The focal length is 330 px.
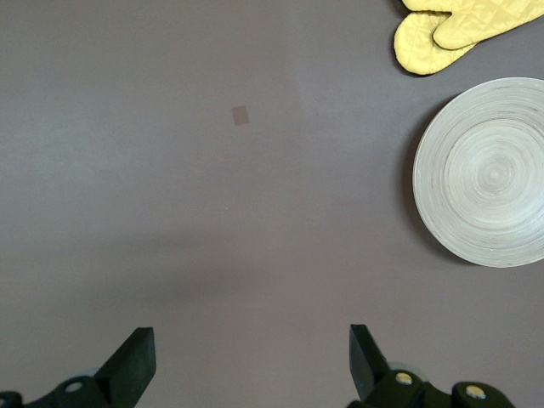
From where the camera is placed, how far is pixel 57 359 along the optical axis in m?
0.600

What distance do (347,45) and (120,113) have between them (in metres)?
0.389

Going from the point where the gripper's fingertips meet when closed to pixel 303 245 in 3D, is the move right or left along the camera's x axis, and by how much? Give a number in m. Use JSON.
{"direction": "right", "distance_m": 0.059}

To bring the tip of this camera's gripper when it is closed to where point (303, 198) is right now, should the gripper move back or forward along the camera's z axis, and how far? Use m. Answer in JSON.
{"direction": "forward", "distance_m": 0.396}

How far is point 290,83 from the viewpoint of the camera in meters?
0.537

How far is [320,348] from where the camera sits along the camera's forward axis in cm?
59.4

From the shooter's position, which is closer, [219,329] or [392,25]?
[392,25]

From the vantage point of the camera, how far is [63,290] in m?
0.583

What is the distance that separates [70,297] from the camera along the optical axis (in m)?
0.585

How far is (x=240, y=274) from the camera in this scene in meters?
0.577

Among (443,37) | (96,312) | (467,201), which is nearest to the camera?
(443,37)

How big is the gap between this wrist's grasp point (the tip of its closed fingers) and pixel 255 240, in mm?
405

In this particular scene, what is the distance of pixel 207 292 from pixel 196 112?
310 millimetres

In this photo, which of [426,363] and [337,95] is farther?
[426,363]

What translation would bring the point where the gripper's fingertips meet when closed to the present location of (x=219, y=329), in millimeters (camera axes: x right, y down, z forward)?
(-88, 156, 426)

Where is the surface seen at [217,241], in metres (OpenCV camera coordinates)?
(-0.099, 0.059, 0.569)

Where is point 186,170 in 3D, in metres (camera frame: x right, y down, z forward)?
(-0.148, -0.063, 0.554)

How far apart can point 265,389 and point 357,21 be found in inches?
25.88

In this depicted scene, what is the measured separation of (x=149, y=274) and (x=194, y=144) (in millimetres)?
240

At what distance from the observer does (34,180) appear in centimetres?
55.9

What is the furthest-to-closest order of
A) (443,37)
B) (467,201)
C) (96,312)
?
(96,312) → (467,201) → (443,37)

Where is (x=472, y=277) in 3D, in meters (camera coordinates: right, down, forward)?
(0.348, 0.123, 0.576)

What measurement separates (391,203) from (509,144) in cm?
21.1

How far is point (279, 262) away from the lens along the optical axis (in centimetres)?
57.4

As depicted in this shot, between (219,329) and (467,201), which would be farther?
(219,329)

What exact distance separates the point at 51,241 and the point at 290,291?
428 millimetres

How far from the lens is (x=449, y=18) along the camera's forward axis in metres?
0.501
